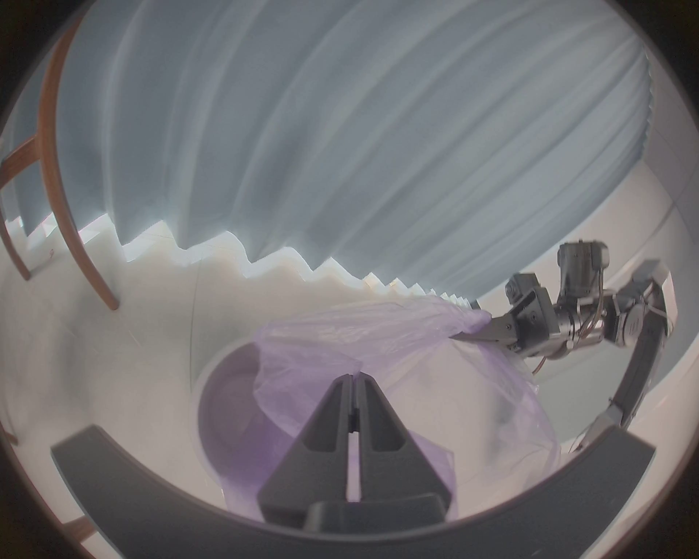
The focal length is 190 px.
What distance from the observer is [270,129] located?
1.015ft

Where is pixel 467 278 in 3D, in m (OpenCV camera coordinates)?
(0.835, -0.010, 1.215)

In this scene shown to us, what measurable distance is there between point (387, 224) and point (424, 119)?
0.352m

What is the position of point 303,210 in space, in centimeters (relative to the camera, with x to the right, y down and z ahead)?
(-13.6, -20.3, 52.8)

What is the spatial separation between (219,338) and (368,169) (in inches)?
21.99

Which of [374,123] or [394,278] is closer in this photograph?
[374,123]

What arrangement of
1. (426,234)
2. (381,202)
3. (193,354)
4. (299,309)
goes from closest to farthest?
(193,354), (381,202), (299,309), (426,234)

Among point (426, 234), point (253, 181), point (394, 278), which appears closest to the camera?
point (253, 181)

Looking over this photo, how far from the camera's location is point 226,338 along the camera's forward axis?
39.5 cm

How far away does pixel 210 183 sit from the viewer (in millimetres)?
328

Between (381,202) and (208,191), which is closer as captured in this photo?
(208,191)

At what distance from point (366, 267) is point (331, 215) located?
29.5 cm

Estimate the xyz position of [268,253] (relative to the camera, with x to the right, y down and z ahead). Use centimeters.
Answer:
(-26.0, -8.7, 58.0)

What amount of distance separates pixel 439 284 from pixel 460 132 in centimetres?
98.8

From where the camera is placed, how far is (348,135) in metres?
0.377

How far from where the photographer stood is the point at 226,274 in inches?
19.01

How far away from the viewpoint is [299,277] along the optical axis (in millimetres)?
665

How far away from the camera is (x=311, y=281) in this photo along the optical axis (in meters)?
0.696

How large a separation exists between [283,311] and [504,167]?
2.762 ft

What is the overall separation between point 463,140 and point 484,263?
91.2 centimetres

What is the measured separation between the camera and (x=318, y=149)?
1.038 feet

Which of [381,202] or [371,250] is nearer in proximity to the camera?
[381,202]

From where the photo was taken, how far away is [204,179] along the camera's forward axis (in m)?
0.304
